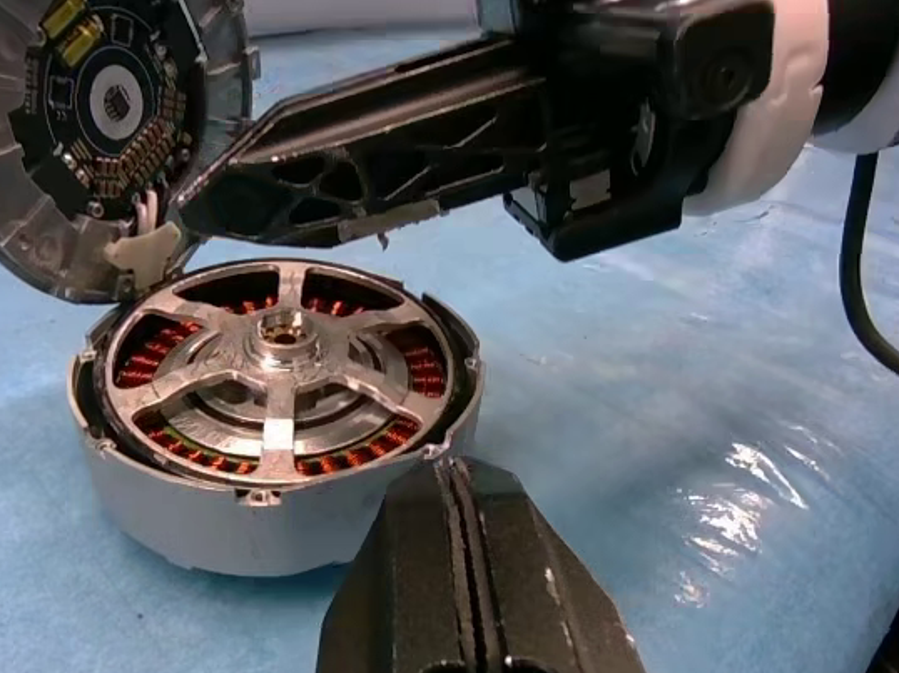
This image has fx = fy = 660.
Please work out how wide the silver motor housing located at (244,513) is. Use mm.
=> 88 mm
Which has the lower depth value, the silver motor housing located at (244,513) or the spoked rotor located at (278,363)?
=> The silver motor housing
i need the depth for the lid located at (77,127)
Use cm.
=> 14 cm
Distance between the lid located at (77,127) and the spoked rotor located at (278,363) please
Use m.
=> 0.07 m
